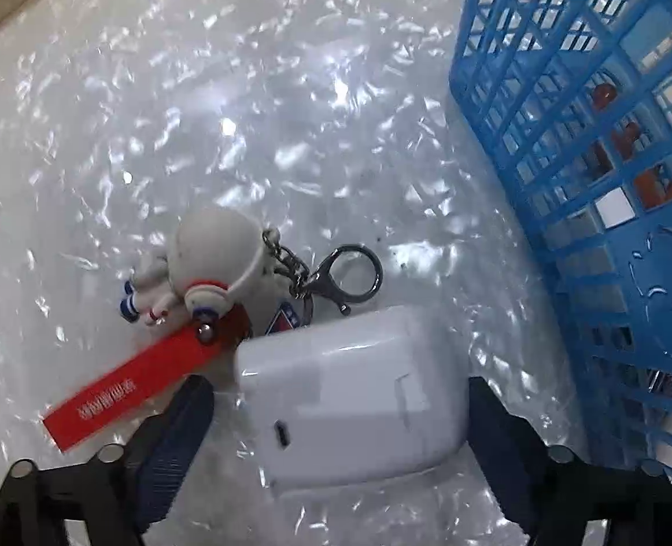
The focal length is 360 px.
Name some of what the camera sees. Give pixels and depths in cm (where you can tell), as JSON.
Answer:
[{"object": "white charger block", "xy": [349, 399]}, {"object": "red strap", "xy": [140, 387], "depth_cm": 8.8}, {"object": "pearly table", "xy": [233, 133], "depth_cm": 11.5}, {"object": "astronaut keychain", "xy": [216, 272]}]

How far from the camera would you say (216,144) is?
0.374 feet

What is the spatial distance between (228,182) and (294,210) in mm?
25

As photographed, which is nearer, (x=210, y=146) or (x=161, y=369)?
(x=161, y=369)

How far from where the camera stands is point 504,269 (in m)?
0.107

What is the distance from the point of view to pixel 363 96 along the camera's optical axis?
11.7cm

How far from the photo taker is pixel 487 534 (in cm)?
9.0

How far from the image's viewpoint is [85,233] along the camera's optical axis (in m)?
0.108

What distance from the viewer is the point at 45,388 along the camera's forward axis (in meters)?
0.098

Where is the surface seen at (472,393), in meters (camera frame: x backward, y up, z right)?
(-0.088, -0.033, 0.037)

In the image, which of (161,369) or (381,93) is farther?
(381,93)

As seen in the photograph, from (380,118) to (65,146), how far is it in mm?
135

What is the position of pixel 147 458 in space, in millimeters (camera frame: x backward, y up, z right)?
(-63, -41, -42)

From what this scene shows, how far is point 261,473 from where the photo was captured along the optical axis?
9.5 cm

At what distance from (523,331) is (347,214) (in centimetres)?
6.8

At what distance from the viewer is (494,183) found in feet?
0.366

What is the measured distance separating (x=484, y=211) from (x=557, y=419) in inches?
3.01
